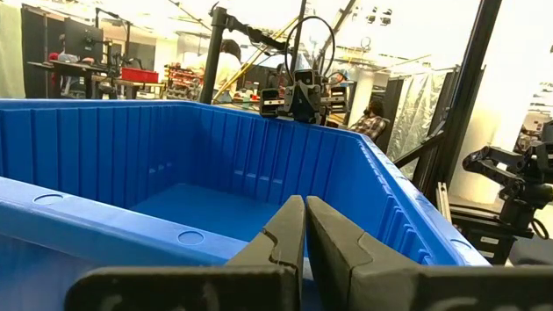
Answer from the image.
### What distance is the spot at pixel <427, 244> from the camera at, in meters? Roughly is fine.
~0.14 m

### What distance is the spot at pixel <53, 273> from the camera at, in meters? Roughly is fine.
~0.12 m

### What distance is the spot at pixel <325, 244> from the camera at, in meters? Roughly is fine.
~0.08 m

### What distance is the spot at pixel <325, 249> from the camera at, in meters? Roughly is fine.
~0.08 m

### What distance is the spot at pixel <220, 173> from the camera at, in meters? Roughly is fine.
~0.49 m

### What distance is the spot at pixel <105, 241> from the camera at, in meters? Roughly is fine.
~0.10 m

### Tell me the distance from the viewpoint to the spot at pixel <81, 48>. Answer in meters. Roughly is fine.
~3.68 m

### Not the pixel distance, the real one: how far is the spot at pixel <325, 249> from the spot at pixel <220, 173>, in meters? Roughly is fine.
~0.43 m

